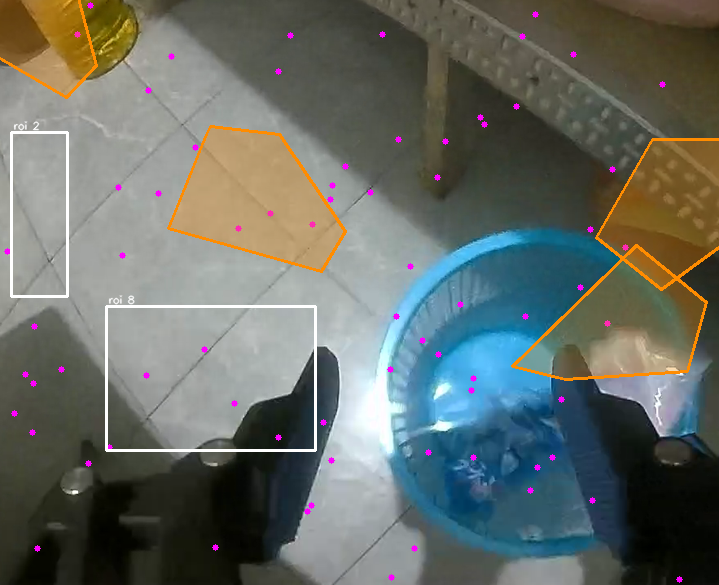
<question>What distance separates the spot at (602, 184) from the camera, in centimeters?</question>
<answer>48.0cm</answer>
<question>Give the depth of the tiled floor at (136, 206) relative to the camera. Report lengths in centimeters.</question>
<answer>67.4cm</answer>
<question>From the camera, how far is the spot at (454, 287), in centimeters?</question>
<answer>40.2cm</answer>
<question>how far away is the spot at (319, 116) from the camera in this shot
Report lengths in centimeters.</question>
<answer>67.8cm</answer>
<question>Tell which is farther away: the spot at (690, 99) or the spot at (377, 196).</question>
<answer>the spot at (377, 196)</answer>
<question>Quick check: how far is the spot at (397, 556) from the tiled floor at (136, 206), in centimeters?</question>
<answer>57.5cm</answer>
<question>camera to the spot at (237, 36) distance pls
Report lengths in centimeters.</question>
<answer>74.5cm</answer>
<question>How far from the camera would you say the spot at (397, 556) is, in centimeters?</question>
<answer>51.5cm</answer>
